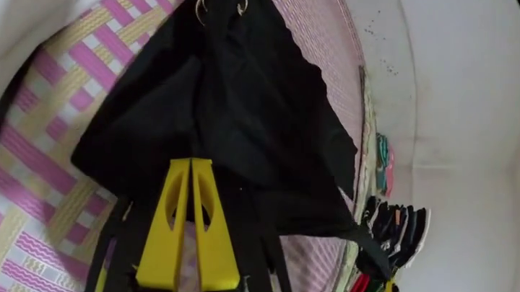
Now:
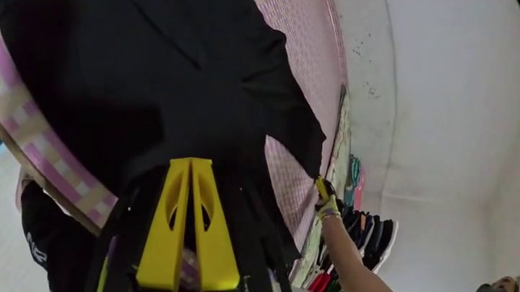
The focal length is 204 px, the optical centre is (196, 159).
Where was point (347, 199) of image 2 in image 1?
[379, 182]
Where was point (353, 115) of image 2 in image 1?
[374, 95]
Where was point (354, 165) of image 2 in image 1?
[382, 144]
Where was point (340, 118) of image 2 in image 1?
[364, 107]
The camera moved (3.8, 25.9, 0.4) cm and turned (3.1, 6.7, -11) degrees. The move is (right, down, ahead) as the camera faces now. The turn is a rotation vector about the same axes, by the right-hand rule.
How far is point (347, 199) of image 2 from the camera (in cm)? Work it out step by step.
Same point in image 1: (379, 182)
Lens distortion: too large to triangulate
Depth ≈ 203.5 cm
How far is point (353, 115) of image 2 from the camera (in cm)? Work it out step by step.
Same point in image 1: (374, 95)
Lens distortion: too large to triangulate
Depth ≈ 187.8 cm
